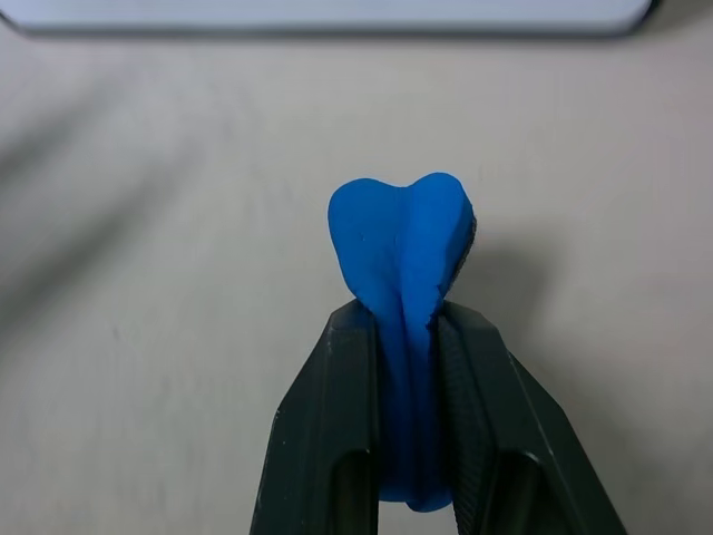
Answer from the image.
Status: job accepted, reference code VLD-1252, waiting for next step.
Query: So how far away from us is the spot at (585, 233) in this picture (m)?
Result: 0.132 m
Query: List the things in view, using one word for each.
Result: Gripper, object, surface
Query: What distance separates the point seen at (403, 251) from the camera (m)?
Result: 0.094 m
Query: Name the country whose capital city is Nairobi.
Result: Kenya
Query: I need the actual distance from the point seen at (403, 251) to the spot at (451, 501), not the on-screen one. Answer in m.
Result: 0.048 m
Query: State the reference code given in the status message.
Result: VLD-1252
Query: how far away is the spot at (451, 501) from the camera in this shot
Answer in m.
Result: 0.073 m
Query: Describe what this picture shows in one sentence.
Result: Two dark gripper jaws squeeze a soft blue object above a plain, pale surface, with the edge of a light-coloured item at the top.
